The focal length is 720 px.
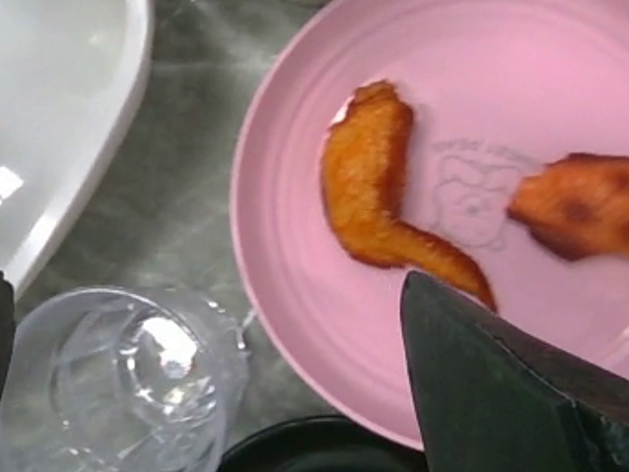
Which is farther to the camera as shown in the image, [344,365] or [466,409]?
[344,365]

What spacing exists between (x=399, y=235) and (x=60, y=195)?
0.133m

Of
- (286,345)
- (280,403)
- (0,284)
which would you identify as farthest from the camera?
(280,403)

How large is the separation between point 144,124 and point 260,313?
105 mm

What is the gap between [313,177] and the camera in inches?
12.10

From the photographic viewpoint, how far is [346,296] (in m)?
0.310

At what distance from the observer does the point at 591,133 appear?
0.300m

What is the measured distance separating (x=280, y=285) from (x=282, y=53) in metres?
0.096

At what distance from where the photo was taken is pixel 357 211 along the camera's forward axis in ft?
0.956

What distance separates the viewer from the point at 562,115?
301 mm

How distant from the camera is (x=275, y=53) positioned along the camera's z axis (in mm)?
316

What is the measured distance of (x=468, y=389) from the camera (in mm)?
110

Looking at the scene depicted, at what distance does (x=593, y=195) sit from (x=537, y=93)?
0.049 m

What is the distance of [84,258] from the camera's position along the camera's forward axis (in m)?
0.327

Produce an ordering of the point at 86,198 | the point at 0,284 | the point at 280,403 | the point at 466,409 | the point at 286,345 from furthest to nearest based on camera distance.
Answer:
the point at 280,403 → the point at 286,345 → the point at 86,198 → the point at 0,284 → the point at 466,409

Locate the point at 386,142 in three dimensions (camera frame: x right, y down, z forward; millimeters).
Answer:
(28, -37, 286)

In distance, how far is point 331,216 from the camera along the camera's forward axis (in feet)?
0.975

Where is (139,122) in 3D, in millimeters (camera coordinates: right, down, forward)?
(-81, -53, 323)

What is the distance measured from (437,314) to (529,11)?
21.0cm

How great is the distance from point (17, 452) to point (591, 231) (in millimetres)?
273

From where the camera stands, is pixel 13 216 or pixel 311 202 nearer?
pixel 311 202

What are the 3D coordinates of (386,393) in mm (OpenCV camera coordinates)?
(28, 64, 301)

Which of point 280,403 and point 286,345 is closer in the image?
point 286,345
